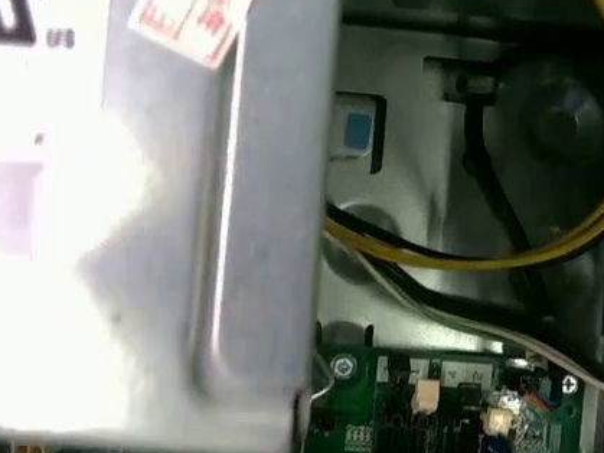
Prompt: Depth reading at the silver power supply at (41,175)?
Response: Approximately 0.041 metres.

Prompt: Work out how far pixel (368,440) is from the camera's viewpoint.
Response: Approximately 0.177 metres.

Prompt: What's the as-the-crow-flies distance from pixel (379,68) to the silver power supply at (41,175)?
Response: Approximately 0.171 metres.

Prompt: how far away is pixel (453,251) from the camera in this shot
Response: Approximately 0.192 metres.

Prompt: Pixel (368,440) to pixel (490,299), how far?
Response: Approximately 0.063 metres.

